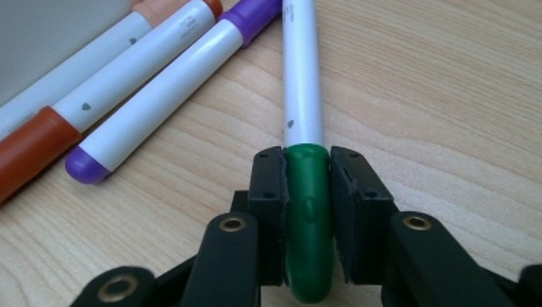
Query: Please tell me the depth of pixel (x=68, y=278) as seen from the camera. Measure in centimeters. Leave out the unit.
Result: 11.1
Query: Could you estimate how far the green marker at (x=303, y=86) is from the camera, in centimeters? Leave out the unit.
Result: 10.9
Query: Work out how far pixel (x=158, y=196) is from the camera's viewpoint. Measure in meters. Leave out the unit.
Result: 0.122
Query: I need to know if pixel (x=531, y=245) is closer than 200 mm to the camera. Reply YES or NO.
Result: YES
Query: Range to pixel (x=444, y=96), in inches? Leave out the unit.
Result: 5.3
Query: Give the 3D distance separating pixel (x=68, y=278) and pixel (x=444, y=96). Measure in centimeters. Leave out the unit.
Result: 16.3
